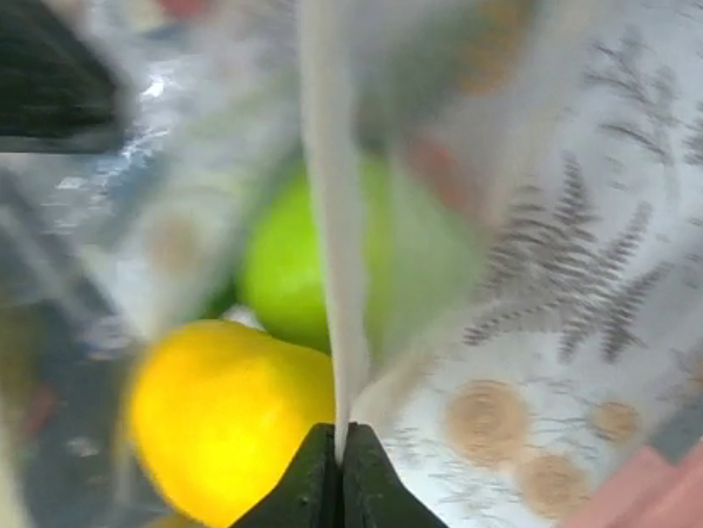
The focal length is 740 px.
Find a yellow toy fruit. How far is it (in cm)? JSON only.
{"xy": [231, 389], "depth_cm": 18.7}
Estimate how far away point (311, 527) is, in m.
0.090
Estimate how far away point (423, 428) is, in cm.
35.6
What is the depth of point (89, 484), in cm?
44.1
